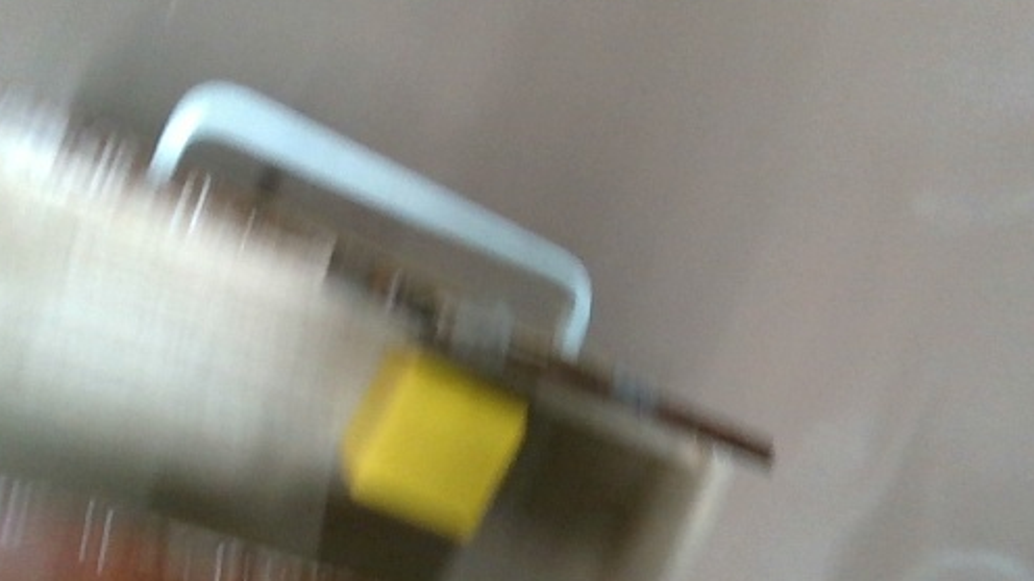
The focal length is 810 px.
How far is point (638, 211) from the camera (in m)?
0.490
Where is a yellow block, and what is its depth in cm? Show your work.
Position in the image: (436, 444)
Edge pixels: (355, 411), (501, 482)
Span in pixels = sqrt((501 - 355)^2 + (482 - 411)^2) = 162 px
Real span: about 6.1 cm
Distance from the camera = focal length * real span / span in pixels = 810 * 6.1 / 162 = 30.5 cm
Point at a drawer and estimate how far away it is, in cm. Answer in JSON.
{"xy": [67, 338], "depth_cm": 26.9}
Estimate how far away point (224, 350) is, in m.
0.286
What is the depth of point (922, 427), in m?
0.580
